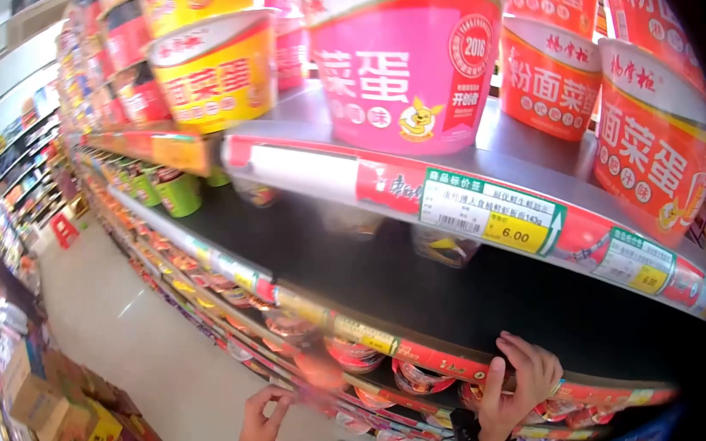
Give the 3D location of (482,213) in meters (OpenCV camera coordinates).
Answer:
(0.074, -0.004, 0.137)

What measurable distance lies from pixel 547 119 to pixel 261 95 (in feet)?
0.942

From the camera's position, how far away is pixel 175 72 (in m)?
0.178

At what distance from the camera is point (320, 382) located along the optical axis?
61.1 centimetres

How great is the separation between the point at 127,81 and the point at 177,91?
188 mm

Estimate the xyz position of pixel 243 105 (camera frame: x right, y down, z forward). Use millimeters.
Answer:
(-99, -107, 214)

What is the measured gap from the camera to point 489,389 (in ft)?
0.714

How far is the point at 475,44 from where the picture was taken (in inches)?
4.07

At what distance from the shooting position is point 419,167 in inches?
5.79

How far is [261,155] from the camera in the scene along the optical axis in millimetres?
191

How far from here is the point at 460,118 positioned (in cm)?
13.8

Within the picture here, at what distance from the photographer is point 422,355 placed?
0.282 meters

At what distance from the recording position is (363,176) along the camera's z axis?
162 mm

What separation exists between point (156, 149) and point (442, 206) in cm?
34.5

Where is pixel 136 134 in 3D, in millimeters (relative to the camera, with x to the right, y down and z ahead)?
(-332, -137, 293)
